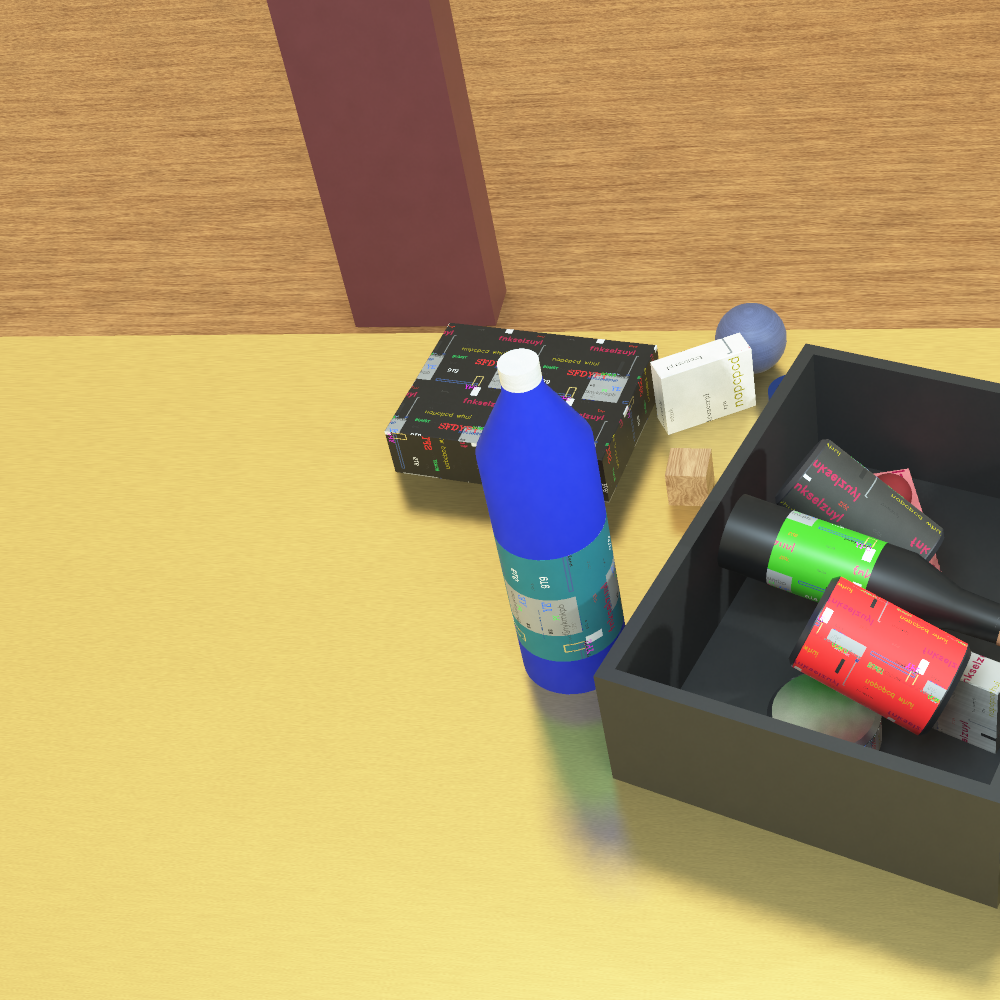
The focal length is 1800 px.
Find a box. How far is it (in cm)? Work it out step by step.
Location: (703, 383)
Edge pixels: (655, 399), (752, 367)
Span in pixels = sqrt((752 - 655)^2 + (399 - 367)^2) = 102 px
Actual span ≈ 9.3 cm
Distance = focal length * actual span / span in pixels = 1800 * 9.3 / 102 = 164.1 cm
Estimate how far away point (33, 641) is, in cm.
160.1
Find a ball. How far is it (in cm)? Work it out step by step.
Location: (756, 333)
Edge pixels: (729, 311), (780, 357)
Span in pixels = sqrt((780 - 729)^2 + (357 - 311)^2) = 69 px
Actual span ≈ 6.4 cm
Distance = focal length * actual span / span in pixels = 1800 * 6.4 / 69 = 167.0 cm
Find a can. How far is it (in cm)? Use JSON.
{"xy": [857, 501], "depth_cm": 139.5}
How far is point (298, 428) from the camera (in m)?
1.76
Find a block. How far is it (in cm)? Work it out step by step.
Location: (689, 476)
Edge pixels: (690, 448), (690, 505)
Span in pixels = 505 - 448 = 57 px
Actual span ≈ 5.0 cm
Distance = focal length * actual span / span in pixels = 1800 * 5.0 / 57 = 157.9 cm
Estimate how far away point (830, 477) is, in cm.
139.7
